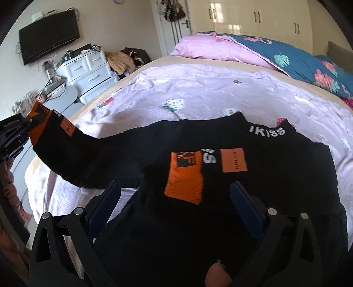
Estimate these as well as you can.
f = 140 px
Distance of the pink sheet at (199, 93) from the lens?
1. 24 cm 2. 40 cm
Answer: 2.
Let me know the depth of point (167, 34).
1. 36 cm 2. 68 cm 3. 241 cm 4. 128 cm
Answer: 3.
Depth reading at point (274, 153)?
1. 12 cm 2. 7 cm 3. 20 cm 4. 32 cm
Answer: 3.
Which has the larger depth value, point (267, 117) or point (143, 34)?
1. point (143, 34) 2. point (267, 117)
Answer: 1.
Between point (112, 87) and point (111, 62), which is nearer the lens?
1. point (111, 62) 2. point (112, 87)
Answer: 2.
Please give distance of the pink sheet at (199, 93) from point (267, 117).
1. 7 cm 2. 12 cm 3. 40 cm 4. 22 cm
Answer: 4.
Say the depth of point (126, 68).
1. 264 cm 2. 511 cm 3. 136 cm
Answer: 3.
